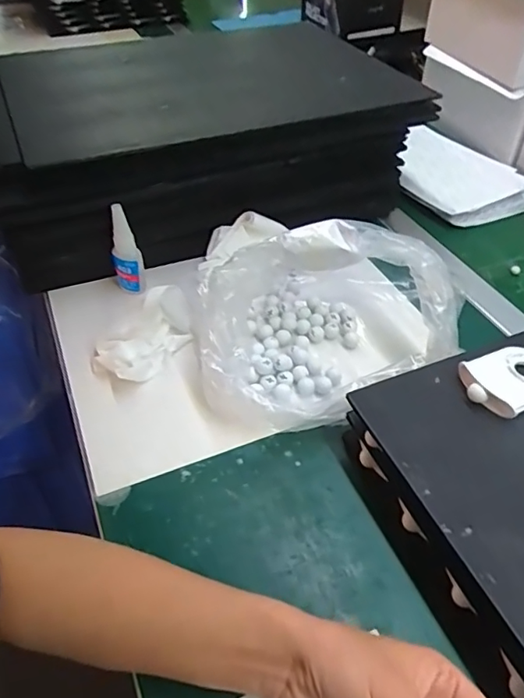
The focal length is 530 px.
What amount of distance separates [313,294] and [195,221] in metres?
0.160

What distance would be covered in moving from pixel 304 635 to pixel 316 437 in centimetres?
20.1

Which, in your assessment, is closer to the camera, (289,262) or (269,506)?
(269,506)

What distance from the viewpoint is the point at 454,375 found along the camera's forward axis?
450 mm

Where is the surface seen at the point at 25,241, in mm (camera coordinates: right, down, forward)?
(-244, -111, 546)

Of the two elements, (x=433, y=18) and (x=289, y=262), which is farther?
(x=433, y=18)

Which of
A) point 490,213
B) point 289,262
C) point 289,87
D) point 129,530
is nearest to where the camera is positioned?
point 129,530

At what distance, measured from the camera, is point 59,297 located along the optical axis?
591mm

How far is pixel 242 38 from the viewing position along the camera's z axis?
0.815 metres

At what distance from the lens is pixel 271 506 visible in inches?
16.90

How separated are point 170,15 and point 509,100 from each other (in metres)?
1.024

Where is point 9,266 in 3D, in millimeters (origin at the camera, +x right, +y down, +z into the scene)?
(-288, -95, 604)

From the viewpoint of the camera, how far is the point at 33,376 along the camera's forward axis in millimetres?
632

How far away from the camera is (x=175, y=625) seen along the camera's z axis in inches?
12.17

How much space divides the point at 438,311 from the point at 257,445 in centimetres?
20.0

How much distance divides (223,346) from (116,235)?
0.608ft

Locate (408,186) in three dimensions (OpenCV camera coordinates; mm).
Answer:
(203, -225, 733)

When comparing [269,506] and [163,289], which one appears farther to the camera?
[163,289]

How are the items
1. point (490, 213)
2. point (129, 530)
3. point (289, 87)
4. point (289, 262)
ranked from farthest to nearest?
1. point (289, 87)
2. point (490, 213)
3. point (289, 262)
4. point (129, 530)

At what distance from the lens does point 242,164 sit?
58.8 cm

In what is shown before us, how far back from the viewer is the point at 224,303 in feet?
1.563

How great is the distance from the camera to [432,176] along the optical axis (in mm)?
784

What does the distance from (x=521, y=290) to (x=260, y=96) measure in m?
0.447
